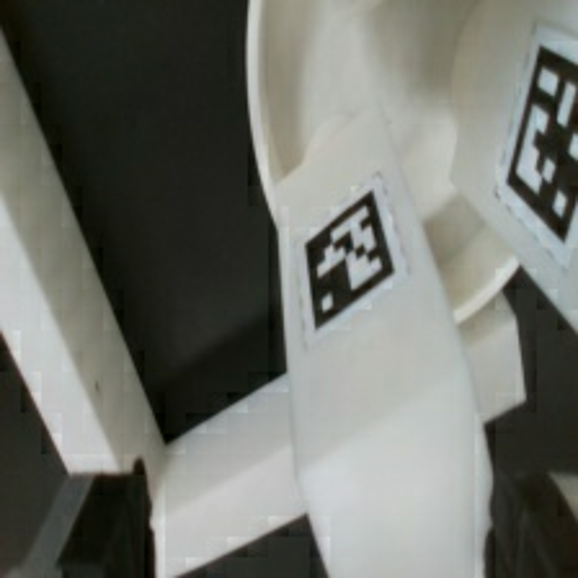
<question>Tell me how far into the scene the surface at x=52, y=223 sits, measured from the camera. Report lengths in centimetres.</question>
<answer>15.4 centimetres.</answer>
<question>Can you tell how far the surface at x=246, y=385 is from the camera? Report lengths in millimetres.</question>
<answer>187 millimetres.</answer>
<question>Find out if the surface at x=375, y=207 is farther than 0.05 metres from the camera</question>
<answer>Yes.</answer>
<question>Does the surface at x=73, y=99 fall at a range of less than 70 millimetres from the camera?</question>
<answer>No.</answer>
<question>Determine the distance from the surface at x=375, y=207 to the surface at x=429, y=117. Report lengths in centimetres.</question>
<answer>5.9 centimetres.</answer>
